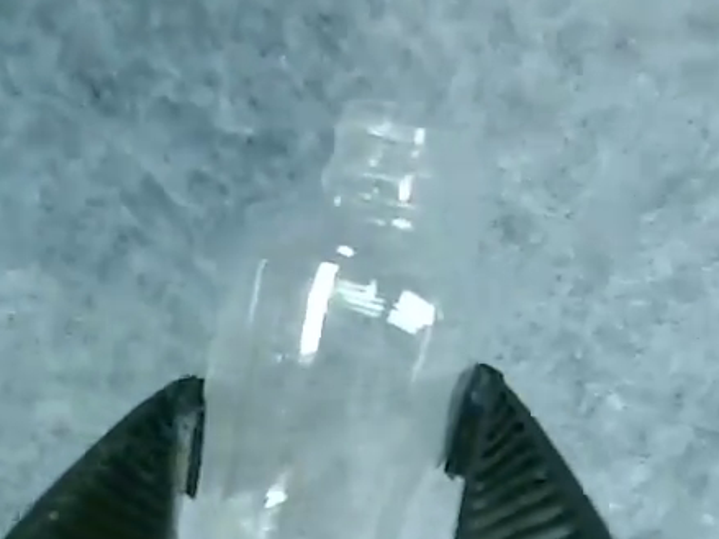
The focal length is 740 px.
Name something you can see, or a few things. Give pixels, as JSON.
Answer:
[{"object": "clear bottle", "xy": [338, 310]}]

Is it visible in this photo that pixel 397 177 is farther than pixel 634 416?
No

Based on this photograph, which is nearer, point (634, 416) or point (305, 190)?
point (305, 190)

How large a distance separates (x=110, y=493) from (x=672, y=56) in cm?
12.4

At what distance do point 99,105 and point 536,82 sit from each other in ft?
0.26

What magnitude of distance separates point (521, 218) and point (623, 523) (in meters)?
0.08

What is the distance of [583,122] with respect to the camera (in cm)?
14.2

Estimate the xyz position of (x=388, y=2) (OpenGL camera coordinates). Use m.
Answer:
(0.005, 0.047, -0.129)

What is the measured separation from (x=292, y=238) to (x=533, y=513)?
0.213ft

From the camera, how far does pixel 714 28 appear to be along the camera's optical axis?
142 mm

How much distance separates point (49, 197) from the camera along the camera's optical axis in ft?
0.42

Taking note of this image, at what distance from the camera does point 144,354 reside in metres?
0.14

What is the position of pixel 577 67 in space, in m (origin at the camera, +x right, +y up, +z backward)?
(0.041, 0.038, -0.139)

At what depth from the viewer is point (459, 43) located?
134mm

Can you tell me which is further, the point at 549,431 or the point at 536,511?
the point at 549,431

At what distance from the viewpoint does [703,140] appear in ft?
0.48

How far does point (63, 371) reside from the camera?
13.8cm

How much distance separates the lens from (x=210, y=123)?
13.0 cm
